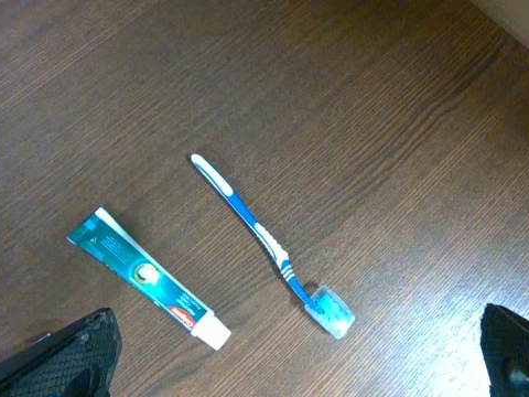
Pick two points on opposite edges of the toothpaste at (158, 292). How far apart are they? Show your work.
Actual size: about 14.5 cm
Edge pixels: (84, 222), (218, 349)
Apparent size = sqrt((218 - 84)^2 + (349 - 222)^2) = 185 px
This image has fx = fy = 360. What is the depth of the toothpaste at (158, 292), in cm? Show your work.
Distance = focal length * actual size / apparent size = 360 * 14.5 / 185 = 28.2 cm
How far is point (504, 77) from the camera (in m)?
0.350
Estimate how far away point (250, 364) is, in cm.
27.1
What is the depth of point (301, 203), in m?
0.306
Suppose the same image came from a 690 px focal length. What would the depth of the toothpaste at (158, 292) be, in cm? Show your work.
Distance = focal length * actual size / apparent size = 690 * 14.5 / 185 = 54.1 cm
